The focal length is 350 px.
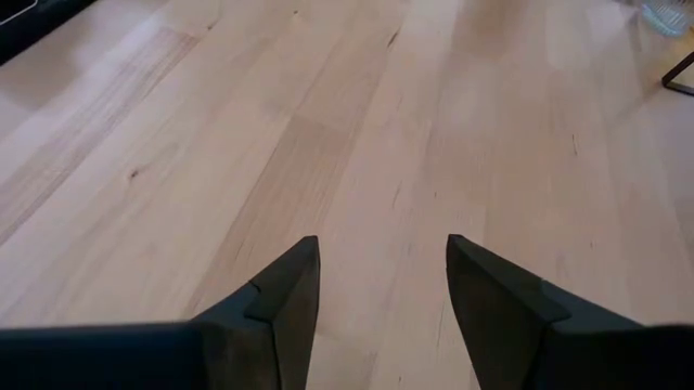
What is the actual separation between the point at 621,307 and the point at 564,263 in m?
0.038

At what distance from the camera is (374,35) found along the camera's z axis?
12.23 inches

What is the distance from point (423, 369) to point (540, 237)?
11.6cm

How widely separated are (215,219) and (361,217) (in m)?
0.083

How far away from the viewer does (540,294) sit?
0.067 metres

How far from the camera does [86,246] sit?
0.176 metres

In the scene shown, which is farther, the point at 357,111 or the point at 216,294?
the point at 357,111

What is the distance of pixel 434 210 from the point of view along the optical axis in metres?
0.221

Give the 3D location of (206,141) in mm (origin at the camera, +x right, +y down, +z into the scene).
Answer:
(-87, -33, 221)

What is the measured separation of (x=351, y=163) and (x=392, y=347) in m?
0.113

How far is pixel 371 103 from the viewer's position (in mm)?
263

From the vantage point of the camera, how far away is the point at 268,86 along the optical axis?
0.256 metres

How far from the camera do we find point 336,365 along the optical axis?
165mm

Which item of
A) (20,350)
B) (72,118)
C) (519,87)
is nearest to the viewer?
(20,350)

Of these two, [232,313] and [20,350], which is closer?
[20,350]

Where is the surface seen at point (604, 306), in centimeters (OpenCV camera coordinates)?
(15.2, 6.6, 20.4)

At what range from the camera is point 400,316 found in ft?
0.597

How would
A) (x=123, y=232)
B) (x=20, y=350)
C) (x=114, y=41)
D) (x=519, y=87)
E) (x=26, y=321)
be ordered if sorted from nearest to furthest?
(x=20, y=350) → (x=26, y=321) → (x=123, y=232) → (x=114, y=41) → (x=519, y=87)

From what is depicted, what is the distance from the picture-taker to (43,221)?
0.587 feet

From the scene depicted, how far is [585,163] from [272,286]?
28.1 cm

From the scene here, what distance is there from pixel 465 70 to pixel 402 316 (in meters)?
0.223

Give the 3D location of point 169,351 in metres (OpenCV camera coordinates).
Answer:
(-0.018, 0.016, 0.035)

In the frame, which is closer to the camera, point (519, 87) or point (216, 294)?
point (216, 294)
